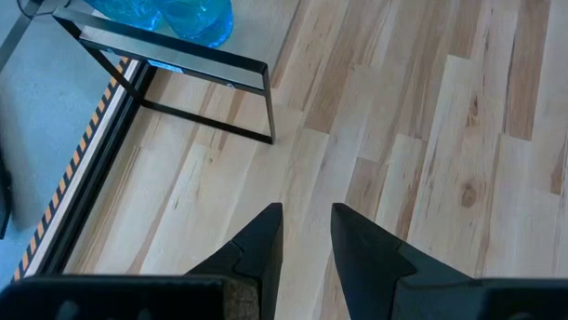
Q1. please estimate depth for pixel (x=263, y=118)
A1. 0.428 m

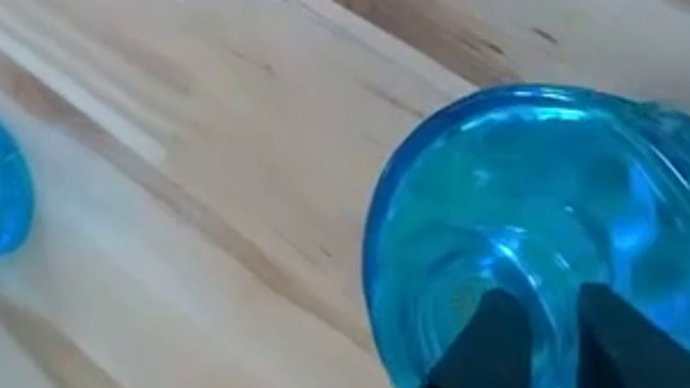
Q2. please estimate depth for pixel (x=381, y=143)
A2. 0.231 m

